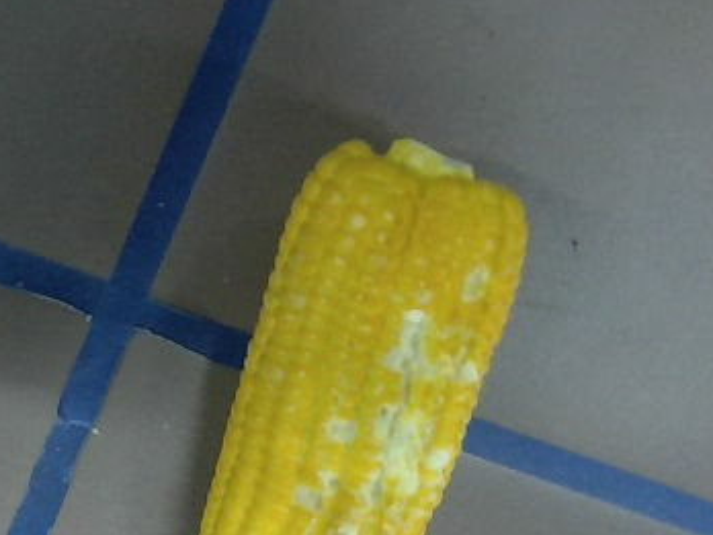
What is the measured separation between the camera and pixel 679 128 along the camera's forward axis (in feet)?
0.789

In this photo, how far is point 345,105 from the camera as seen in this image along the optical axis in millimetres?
224

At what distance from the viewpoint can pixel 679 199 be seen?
0.245m

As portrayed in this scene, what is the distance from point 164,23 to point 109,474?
11.1 cm

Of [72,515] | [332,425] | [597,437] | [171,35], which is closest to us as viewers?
[332,425]

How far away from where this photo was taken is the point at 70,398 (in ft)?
0.749

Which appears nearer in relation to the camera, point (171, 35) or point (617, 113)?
point (171, 35)

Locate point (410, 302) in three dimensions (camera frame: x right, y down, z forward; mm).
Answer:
(10, 7, 188)

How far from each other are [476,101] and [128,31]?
0.275 ft

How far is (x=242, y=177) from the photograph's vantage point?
223 mm

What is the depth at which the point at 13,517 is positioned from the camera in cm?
23.3

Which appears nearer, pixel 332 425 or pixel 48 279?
pixel 332 425

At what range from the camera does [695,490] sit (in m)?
0.265

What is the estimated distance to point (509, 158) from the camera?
23.4 centimetres

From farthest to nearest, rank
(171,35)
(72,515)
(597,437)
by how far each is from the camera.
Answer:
(597,437)
(72,515)
(171,35)

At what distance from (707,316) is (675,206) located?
0.102 feet

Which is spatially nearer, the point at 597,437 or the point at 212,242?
the point at 212,242

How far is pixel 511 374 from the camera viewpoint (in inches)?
9.76

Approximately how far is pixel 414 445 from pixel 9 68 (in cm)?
12.2

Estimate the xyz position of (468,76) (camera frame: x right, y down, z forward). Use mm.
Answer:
(26, -46, 228)

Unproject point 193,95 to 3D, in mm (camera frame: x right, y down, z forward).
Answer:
(-38, -40, 217)

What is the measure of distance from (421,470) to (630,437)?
82 mm

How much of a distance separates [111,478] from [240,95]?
100 mm
